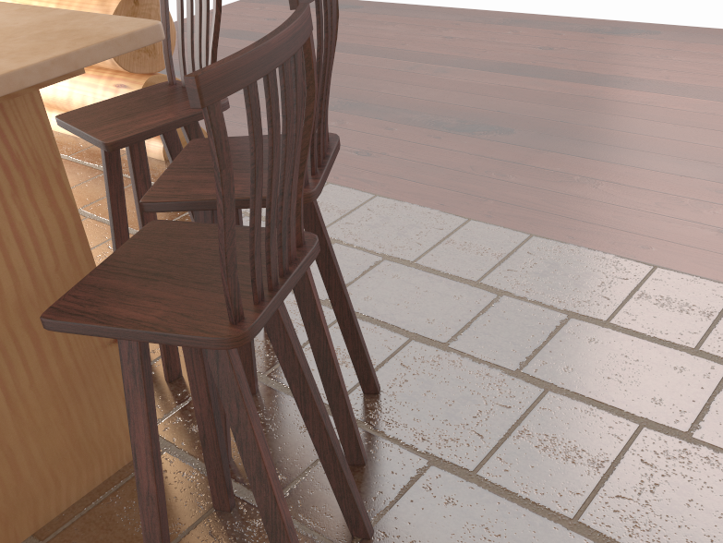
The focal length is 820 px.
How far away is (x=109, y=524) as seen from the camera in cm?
224

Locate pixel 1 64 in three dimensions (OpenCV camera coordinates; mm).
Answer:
(-684, -394, 1571)

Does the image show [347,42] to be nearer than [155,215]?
No

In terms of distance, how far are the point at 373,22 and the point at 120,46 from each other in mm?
5137

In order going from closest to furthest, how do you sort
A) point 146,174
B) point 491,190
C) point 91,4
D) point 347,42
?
point 146,174, point 491,190, point 91,4, point 347,42

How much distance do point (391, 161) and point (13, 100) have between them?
2414 millimetres

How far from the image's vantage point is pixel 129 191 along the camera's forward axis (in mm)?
4161

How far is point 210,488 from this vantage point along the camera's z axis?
2.19 meters

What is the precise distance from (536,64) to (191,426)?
357cm

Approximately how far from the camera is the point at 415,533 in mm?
2082

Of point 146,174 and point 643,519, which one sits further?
point 146,174

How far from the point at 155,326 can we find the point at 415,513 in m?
0.99

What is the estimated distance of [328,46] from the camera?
72.0 inches

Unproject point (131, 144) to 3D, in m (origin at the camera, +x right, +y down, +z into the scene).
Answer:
(-0.65, -0.36, 2.35)

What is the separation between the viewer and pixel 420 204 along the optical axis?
12.0ft

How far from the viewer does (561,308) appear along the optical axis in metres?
2.83

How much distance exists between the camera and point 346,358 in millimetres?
2742

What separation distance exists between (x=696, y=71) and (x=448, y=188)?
6.57 feet

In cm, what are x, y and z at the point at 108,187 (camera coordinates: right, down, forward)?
(-81, -27, 266)

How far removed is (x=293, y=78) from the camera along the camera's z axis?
1394 millimetres

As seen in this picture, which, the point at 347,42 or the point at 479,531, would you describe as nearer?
the point at 479,531

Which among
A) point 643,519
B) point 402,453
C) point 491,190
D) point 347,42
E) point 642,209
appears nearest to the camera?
point 643,519

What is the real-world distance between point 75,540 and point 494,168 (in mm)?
2488
